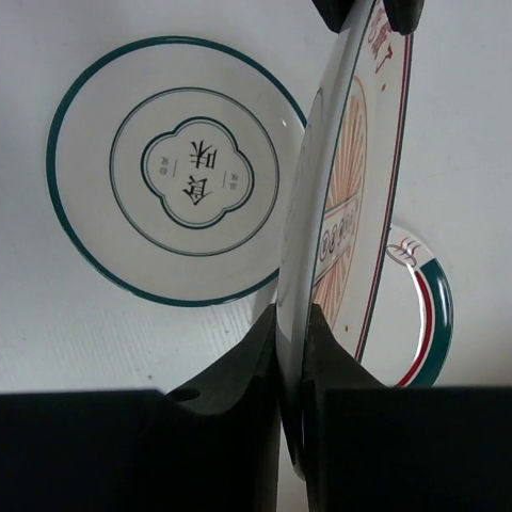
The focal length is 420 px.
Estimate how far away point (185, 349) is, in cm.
30.3
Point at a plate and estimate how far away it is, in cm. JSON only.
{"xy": [174, 143], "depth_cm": 28.8}
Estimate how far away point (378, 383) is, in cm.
7.9
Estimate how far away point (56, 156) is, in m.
0.26
